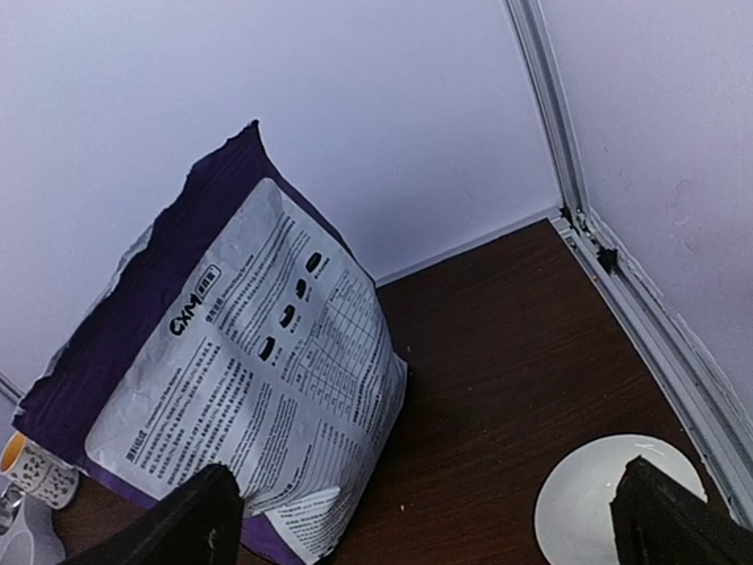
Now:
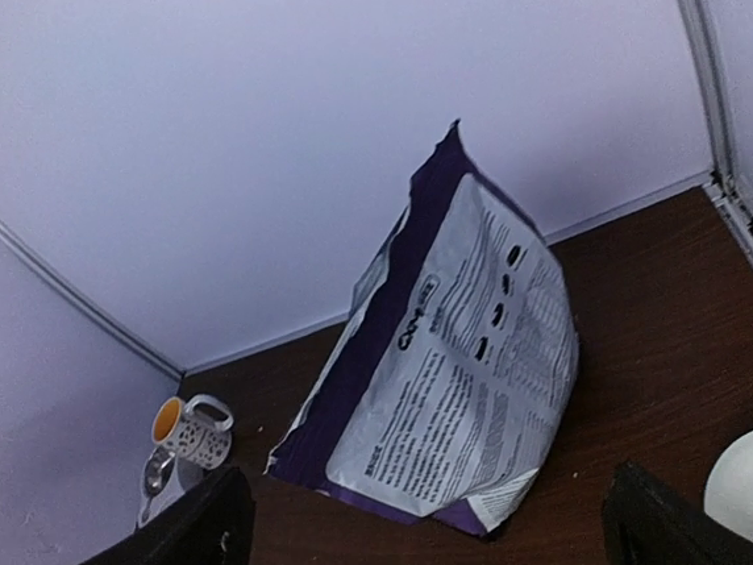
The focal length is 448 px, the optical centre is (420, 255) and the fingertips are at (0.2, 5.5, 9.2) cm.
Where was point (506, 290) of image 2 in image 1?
[300, 294]
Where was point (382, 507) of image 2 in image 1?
[143, 497]
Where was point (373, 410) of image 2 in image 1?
[139, 391]
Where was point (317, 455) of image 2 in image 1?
[73, 423]
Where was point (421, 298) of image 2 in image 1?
[201, 286]
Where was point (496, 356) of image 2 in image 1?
[286, 359]
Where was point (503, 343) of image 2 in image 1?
[295, 347]
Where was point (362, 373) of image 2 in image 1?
[126, 344]
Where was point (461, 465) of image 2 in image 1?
[236, 466]
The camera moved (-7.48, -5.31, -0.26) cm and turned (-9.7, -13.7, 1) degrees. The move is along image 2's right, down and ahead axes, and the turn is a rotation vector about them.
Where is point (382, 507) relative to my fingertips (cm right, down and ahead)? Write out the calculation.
Match in image 1: (143, 497)
Lens distortion: too large to triangulate
Estimated depth ≈ 24.1 cm
Right of the camera ≈ -2.3 cm
Down from the camera ≈ 15.3 cm
Offset = (right, down, depth) - fingertips = (-2.3, 15.3, 24.1) - (0.2, 5.5, 9.2) = (-2.5, 9.8, 14.9) cm
Between the fingers? no
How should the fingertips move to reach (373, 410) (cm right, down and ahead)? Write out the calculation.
Match in image 1: (139, 391)
Lens distortion: too large to triangulate
Estimated depth ≈ 25.5 cm
Right of the camera ≈ -2.8 cm
Down from the camera ≈ 9.2 cm
Offset = (right, down, depth) - fingertips = (-2.8, 9.2, 25.5) - (0.2, 5.5, 9.2) = (-3.0, 3.7, 16.3) cm
Between the fingers? no
